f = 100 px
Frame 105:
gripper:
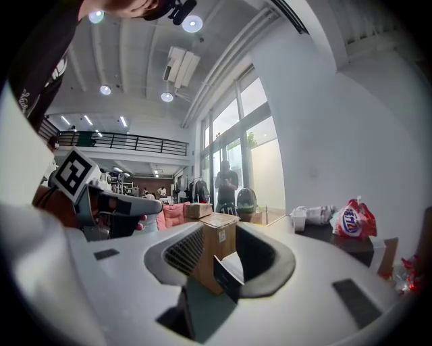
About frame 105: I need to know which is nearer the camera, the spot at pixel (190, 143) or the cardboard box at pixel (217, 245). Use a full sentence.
In the depth comparison of the spot at pixel (190, 143) and the cardboard box at pixel (217, 245), the closer one is the cardboard box at pixel (217, 245).

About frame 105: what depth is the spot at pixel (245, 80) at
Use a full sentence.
The spot at pixel (245, 80) has a depth from the camera of 2.39 meters.

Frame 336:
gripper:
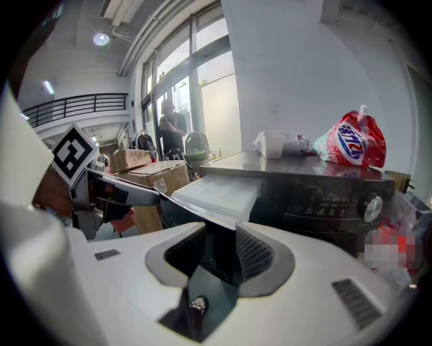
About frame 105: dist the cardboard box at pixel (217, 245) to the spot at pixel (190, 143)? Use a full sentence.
The straight-line distance between the cardboard box at pixel (217, 245) and the spot at pixel (190, 143) is 5.00 meters.

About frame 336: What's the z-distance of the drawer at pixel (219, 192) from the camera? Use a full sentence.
The distance between the lens and the drawer at pixel (219, 192) is 0.18 meters.

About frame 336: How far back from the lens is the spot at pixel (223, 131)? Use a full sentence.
As far as I can tell, the spot at pixel (223, 131) is 1.51 meters from the camera.

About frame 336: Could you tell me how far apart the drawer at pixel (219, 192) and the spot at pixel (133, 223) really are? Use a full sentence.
A string stretched from the drawer at pixel (219, 192) to the spot at pixel (133, 223) would measure 1.12 meters.

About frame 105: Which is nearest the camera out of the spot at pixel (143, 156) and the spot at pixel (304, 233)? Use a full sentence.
From the camera's viewpoint, the closer of the spot at pixel (143, 156) and the spot at pixel (304, 233) is the spot at pixel (304, 233).

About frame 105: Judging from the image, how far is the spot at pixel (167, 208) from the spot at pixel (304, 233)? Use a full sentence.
The estimated distance from the spot at pixel (304, 233) to the spot at pixel (167, 208) is 1.78 meters.

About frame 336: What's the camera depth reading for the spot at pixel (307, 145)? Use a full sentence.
The spot at pixel (307, 145) sits 0.37 meters from the camera.

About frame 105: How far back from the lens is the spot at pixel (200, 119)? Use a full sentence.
The scene depth at the spot at pixel (200, 119) is 4.61 meters.

